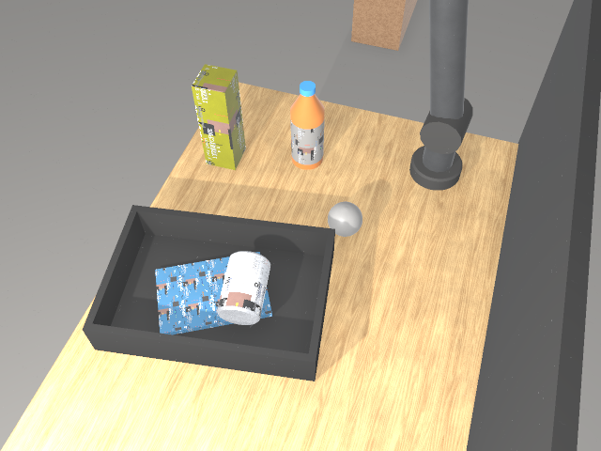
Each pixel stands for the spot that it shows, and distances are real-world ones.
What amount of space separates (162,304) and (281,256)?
23.5 centimetres

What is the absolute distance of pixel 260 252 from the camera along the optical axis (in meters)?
1.170

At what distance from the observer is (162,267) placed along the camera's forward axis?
1.151 meters

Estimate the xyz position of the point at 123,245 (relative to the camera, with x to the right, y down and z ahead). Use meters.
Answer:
(-0.314, 0.036, 1.095)

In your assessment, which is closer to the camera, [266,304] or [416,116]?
[266,304]

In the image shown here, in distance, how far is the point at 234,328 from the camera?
42.30 inches

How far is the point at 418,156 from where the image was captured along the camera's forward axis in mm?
1271

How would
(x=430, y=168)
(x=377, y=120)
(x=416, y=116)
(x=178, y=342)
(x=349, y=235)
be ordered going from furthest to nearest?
(x=416, y=116)
(x=377, y=120)
(x=430, y=168)
(x=349, y=235)
(x=178, y=342)

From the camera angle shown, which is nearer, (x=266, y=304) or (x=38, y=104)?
(x=266, y=304)

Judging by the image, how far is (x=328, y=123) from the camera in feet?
4.527

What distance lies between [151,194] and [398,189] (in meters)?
1.426

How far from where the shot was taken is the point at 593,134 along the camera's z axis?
723mm

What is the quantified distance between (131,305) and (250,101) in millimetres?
570

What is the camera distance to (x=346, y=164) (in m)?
1.305

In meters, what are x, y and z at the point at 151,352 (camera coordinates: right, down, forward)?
(-0.248, 0.212, 1.028)

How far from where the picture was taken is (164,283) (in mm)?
1117

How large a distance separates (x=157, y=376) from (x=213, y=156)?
473 mm
